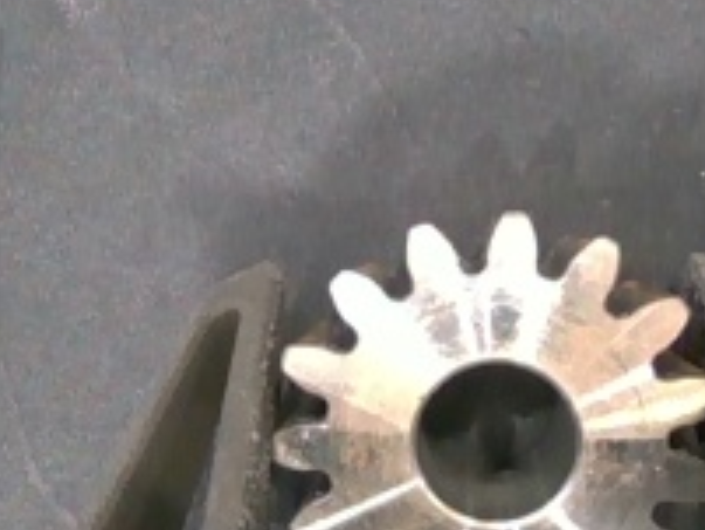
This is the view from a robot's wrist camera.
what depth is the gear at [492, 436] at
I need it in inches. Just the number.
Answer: 4.5
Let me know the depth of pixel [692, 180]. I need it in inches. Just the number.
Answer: 4.7
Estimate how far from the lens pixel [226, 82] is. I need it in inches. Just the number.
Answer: 5.0
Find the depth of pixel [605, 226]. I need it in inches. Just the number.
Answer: 4.8
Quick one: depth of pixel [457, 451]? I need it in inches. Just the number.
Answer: 4.5
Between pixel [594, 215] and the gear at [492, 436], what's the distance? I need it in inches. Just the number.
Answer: 1.0
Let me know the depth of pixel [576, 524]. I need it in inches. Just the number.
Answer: 4.2
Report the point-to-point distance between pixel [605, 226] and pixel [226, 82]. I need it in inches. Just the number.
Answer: 1.7
